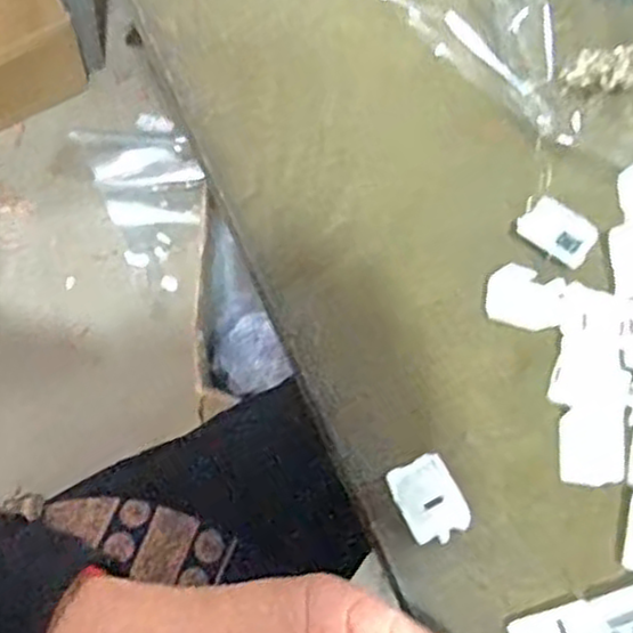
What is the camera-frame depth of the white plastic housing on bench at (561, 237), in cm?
31.5
